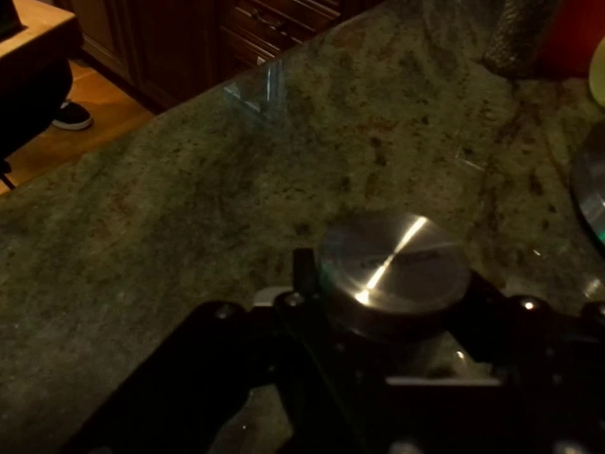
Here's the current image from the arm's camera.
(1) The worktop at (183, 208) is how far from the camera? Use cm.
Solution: About 26.1 cm.
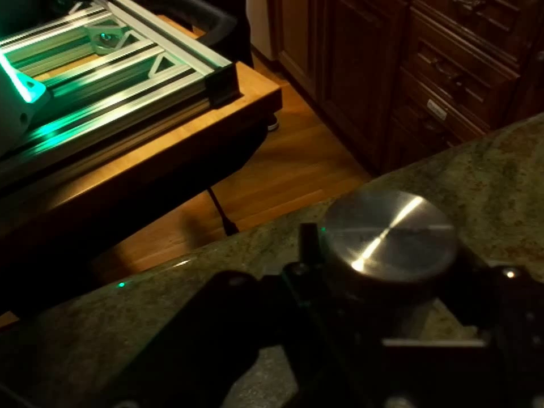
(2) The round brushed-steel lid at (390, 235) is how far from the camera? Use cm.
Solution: About 13.3 cm.
